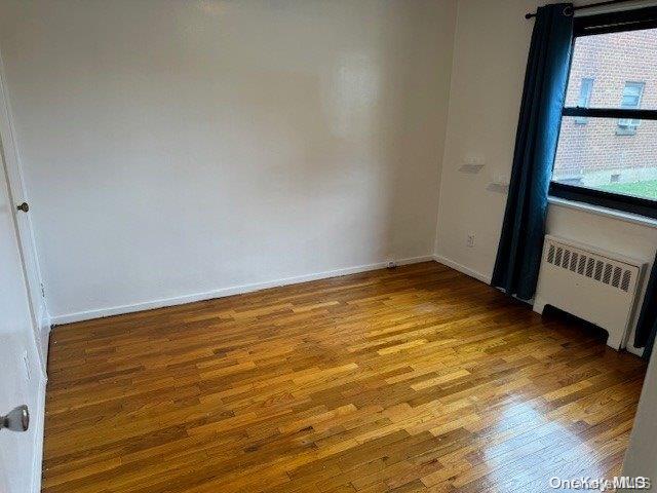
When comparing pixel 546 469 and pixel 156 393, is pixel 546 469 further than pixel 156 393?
No

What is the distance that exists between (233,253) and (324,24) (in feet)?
6.23

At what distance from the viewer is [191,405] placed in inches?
91.4

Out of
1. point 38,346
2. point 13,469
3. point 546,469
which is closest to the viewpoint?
point 13,469

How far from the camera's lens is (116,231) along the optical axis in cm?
315

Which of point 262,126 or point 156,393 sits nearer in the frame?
point 156,393

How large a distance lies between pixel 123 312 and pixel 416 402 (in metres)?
2.18

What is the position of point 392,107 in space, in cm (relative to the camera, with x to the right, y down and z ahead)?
(55, -120, 391)

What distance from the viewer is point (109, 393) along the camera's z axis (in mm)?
2404

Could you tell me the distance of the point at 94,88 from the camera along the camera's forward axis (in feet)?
9.44

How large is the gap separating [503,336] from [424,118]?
6.71 feet

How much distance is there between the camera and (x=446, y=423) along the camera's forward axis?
2221 millimetres

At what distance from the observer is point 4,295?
1.64 meters

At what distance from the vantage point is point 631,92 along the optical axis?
9.50 ft

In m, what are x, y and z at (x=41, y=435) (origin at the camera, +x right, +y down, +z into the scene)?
(-1.30, 0.86, 2.05)

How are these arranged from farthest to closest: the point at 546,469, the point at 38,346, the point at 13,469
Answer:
1. the point at 38,346
2. the point at 546,469
3. the point at 13,469

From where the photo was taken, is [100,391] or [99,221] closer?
[100,391]

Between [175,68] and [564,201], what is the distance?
9.54ft

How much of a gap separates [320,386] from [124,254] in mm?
1730

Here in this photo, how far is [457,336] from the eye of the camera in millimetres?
3100

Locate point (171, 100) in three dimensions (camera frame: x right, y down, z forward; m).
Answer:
(-1.07, -1.00, 3.10)

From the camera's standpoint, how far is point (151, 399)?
2.37 m

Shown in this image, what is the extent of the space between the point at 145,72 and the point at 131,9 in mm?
370
